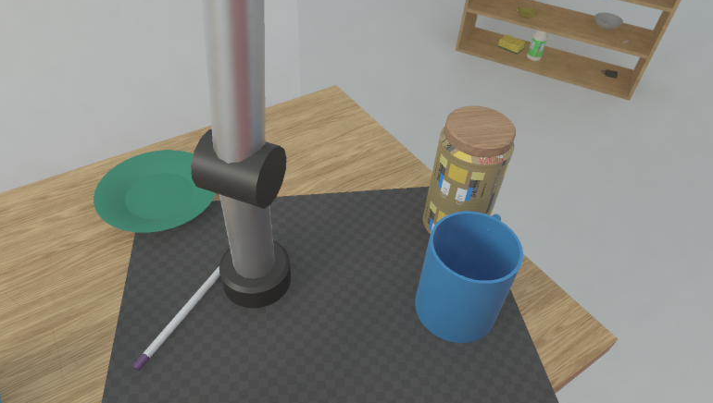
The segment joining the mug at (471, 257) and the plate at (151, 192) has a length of 0.397 m.
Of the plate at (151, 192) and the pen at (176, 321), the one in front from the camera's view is the pen.
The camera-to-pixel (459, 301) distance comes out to 0.471 m.
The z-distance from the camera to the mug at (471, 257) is 0.550 m.
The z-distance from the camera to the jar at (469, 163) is 0.514 m.
